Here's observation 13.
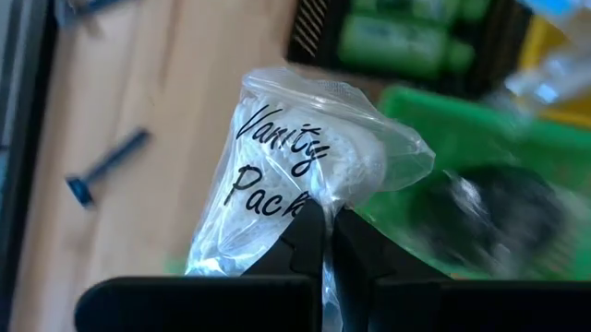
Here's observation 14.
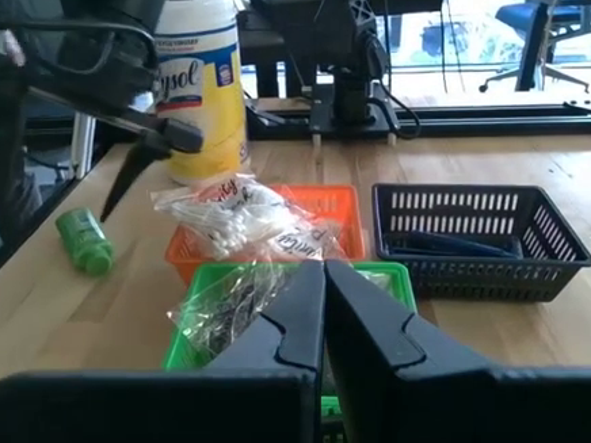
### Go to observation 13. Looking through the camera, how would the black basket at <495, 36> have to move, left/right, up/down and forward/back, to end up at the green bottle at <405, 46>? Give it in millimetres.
64 millimetres left; 4 millimetres down; 10 millimetres forward

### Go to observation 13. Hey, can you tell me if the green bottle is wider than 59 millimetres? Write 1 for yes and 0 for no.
0

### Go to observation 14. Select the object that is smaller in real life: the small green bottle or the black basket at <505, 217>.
The small green bottle

